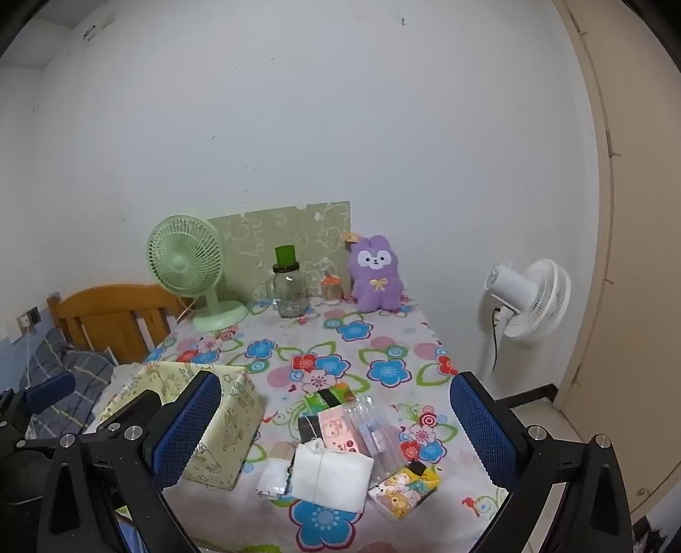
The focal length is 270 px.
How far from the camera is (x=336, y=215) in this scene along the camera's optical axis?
2.590 ft

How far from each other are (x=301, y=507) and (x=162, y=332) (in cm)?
87.6

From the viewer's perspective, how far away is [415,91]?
67.0cm

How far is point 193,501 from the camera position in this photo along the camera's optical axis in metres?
0.22

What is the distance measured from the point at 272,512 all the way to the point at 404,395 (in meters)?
0.27

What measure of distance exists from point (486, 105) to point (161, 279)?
110.2 centimetres

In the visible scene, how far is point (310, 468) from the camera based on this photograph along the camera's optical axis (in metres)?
0.25

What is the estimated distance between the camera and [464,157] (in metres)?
0.74

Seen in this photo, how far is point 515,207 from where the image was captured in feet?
2.57

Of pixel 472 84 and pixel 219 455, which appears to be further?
pixel 472 84

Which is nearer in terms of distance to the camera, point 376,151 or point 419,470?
point 419,470

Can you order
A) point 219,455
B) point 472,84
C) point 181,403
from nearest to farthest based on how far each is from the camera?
point 181,403 < point 219,455 < point 472,84

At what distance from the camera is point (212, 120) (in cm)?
67.6

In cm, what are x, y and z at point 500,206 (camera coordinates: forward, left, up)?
(78.4, -53.3, 24.3)

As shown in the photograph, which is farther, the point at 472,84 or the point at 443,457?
the point at 472,84

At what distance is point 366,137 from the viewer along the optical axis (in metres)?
0.72

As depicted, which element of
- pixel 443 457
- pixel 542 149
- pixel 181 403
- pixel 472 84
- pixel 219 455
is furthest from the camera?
pixel 542 149

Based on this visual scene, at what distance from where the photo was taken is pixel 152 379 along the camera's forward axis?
1.172 ft

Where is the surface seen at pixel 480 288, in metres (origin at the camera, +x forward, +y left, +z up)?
(0.867, -0.487, -0.036)

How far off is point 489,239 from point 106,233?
138.9 centimetres

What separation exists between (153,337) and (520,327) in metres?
1.27

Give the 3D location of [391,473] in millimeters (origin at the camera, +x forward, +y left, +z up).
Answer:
(248, -59, -221)

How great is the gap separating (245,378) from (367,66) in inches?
33.77
